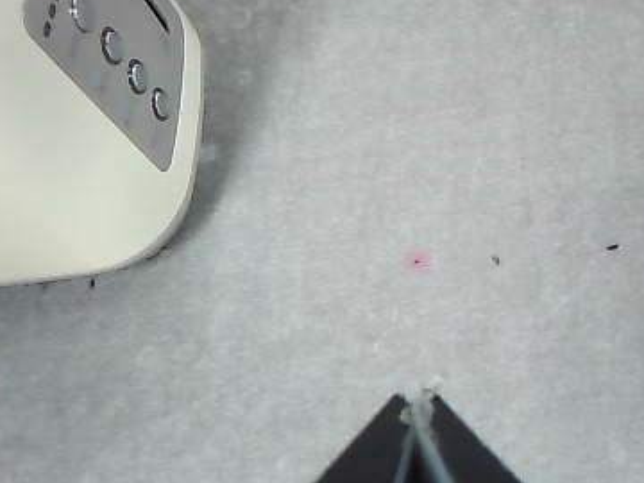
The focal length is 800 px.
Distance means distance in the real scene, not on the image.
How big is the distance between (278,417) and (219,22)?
8.67 inches

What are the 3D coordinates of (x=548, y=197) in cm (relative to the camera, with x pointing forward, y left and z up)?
(36.5, -10.5, 2.1)

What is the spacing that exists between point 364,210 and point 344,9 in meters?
0.119

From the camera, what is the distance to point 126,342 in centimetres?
39.3

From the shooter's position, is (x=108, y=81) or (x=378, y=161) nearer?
(x=108, y=81)

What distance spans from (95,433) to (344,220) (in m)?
0.148

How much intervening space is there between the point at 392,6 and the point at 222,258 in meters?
0.160

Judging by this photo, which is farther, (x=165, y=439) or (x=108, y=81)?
(x=165, y=439)

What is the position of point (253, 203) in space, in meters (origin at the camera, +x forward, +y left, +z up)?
(0.404, 0.033, 0.019)

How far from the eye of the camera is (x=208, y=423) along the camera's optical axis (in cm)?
36.8

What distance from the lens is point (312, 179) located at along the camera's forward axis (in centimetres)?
40.1

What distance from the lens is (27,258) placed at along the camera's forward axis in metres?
0.365

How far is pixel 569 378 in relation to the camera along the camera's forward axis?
0.332 meters

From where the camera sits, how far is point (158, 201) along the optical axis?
36.7 centimetres

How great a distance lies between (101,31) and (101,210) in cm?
7.2

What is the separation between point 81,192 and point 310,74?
14.3 centimetres

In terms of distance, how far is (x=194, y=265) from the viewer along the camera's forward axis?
0.399 m

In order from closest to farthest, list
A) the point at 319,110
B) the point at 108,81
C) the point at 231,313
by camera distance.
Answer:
the point at 108,81
the point at 231,313
the point at 319,110

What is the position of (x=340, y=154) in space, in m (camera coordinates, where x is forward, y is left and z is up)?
(0.402, -0.009, 0.043)

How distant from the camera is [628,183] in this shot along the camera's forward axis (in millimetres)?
357

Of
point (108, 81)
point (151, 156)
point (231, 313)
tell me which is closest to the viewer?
point (108, 81)

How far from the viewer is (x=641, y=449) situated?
0.314 meters

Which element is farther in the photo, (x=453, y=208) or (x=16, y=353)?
(x=16, y=353)
